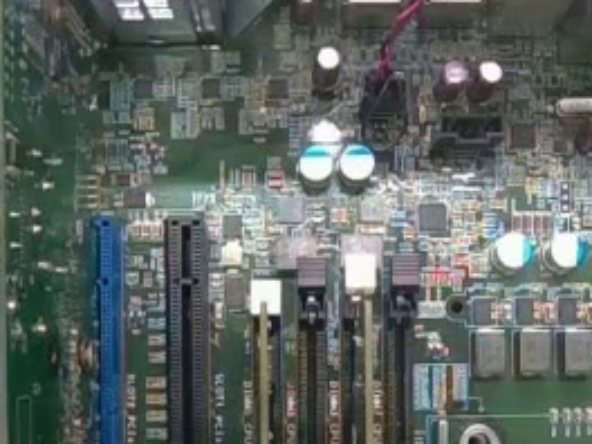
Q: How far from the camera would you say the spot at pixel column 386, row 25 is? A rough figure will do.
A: 8 inches from the camera.
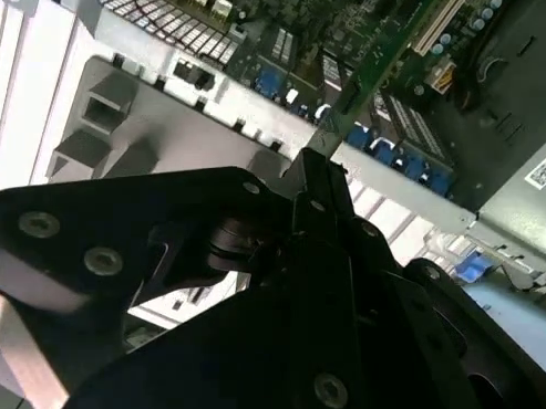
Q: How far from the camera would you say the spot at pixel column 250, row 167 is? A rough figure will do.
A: 16 inches from the camera.
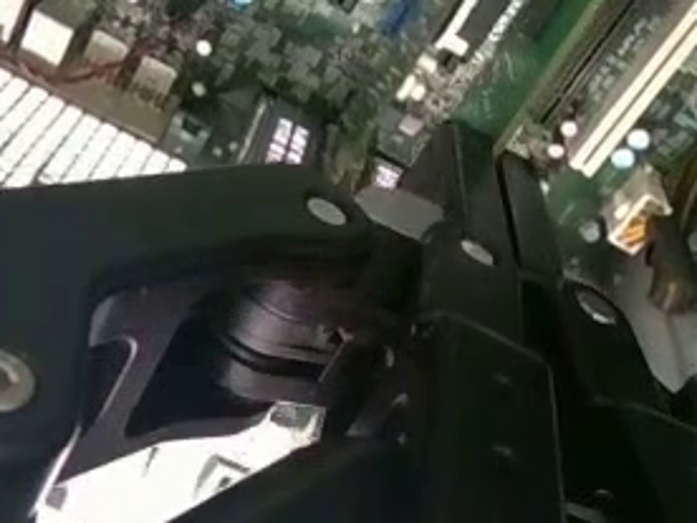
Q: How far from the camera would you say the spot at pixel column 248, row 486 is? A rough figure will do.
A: 3 inches from the camera.
